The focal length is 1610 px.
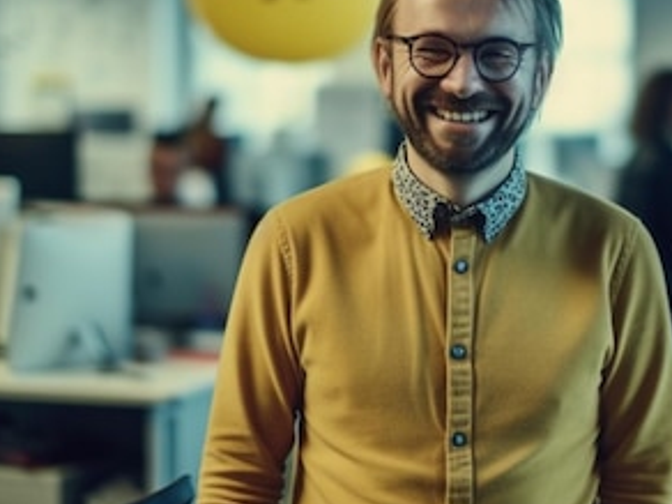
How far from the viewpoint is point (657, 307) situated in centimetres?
189

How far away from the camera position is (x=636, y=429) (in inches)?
74.1

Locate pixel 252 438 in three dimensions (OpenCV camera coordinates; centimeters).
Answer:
(-10, 21, 188)

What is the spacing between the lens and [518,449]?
181cm

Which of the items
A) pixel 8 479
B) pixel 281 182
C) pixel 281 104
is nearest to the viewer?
pixel 8 479

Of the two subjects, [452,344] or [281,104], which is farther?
[281,104]

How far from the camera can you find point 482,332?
180cm

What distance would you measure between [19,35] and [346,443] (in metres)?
12.9

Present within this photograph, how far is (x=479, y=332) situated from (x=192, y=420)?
2.57 meters

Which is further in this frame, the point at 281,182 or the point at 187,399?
the point at 281,182

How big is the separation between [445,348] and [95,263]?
2.70m

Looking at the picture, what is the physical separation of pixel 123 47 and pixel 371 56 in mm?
12196

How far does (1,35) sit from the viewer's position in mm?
14309

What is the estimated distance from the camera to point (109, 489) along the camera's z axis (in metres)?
4.26

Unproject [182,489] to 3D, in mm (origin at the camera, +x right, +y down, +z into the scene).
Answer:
(-203, 315, 2174)

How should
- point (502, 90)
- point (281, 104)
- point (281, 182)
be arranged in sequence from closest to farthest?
point (502, 90)
point (281, 182)
point (281, 104)

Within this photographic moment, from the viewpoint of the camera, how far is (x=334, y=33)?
432 centimetres

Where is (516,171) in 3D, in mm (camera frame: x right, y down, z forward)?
(209, -93, 1855)

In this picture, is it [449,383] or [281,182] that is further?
[281,182]

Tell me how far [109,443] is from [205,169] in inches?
196

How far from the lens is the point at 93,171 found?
8.83 metres

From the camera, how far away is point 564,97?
43.1 ft

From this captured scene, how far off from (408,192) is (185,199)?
671cm
